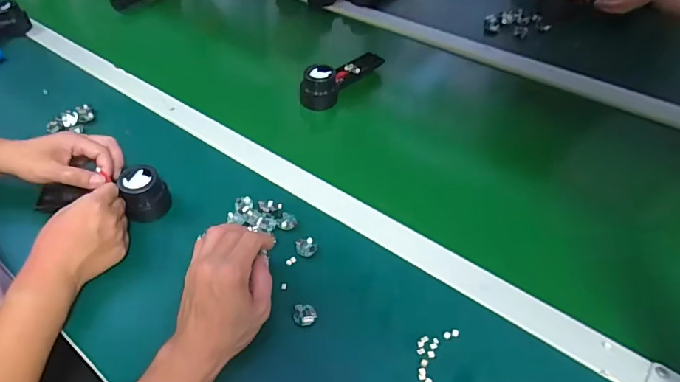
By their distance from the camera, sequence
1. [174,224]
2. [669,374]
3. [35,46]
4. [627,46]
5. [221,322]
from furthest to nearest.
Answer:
[627,46], [35,46], [174,224], [669,374], [221,322]

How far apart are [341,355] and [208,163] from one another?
313 millimetres

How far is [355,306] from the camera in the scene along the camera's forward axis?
1.515ft

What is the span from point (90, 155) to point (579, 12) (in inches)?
32.95

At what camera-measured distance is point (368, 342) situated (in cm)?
43.6

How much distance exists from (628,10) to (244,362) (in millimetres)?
846

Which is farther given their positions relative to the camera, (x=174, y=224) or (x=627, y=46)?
(x=627, y=46)

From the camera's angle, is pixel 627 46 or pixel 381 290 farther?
pixel 627 46

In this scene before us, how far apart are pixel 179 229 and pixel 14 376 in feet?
0.738

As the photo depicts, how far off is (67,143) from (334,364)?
15.92 inches

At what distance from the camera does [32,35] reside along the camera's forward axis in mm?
777

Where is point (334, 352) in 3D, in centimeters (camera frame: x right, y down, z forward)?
(-0.8, 15.9, 42.6)

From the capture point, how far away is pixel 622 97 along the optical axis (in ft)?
2.512

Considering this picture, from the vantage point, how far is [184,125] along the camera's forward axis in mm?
635

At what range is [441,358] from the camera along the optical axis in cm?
43.1

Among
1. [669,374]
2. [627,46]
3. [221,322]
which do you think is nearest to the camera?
[221,322]

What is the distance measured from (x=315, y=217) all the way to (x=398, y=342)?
0.174 metres

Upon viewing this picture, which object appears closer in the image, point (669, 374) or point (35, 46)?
point (669, 374)

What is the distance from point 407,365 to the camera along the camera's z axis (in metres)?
0.424

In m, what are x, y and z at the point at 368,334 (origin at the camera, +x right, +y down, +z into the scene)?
(0.025, 0.145, 0.442)

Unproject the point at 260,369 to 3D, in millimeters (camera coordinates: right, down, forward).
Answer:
(-77, 169, 400)

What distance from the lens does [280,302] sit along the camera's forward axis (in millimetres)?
453

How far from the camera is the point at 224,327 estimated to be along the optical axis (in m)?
0.367
